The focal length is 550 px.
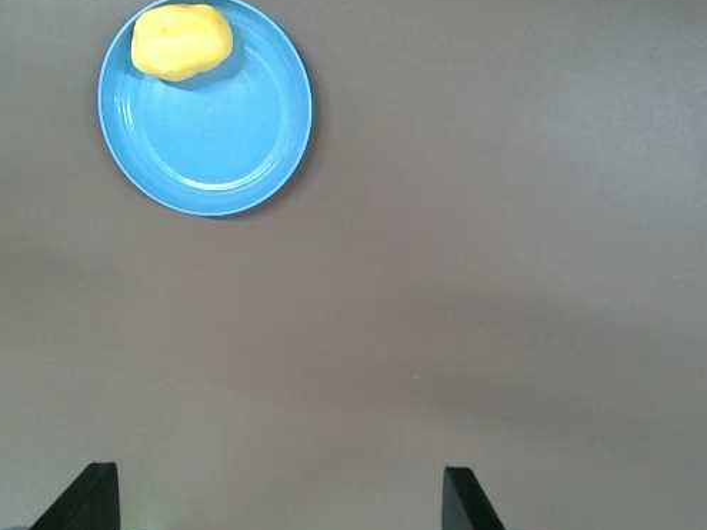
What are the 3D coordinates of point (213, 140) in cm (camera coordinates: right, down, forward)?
(-13.6, -12.0, 53.2)

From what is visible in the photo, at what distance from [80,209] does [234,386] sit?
0.249 m

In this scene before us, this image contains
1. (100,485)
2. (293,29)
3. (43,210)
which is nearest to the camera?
(100,485)

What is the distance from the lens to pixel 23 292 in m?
0.571

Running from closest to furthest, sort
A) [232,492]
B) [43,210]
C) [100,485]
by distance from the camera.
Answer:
[100,485]
[43,210]
[232,492]

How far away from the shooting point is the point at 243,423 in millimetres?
618

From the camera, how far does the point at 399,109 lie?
0.537 metres

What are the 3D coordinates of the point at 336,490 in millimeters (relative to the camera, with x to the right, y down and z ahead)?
(-21, 266, 643)

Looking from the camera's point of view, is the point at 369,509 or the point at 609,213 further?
the point at 369,509

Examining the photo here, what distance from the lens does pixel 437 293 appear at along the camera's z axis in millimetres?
585

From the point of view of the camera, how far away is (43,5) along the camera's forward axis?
0.502 meters

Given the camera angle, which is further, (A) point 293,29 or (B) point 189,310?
(B) point 189,310

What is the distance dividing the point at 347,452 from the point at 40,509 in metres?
0.384

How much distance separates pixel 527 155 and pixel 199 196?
32.5 centimetres

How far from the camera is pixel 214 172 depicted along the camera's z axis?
0.539m

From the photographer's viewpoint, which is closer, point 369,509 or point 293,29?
point 293,29

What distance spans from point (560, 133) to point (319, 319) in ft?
0.993

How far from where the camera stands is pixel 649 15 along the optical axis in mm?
523

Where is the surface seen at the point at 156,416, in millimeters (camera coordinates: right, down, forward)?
(-225, 173, 613)

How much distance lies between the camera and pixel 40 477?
630mm

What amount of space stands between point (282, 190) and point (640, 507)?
0.556 meters

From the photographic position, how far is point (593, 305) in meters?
0.593

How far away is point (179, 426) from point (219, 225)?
9.48 inches
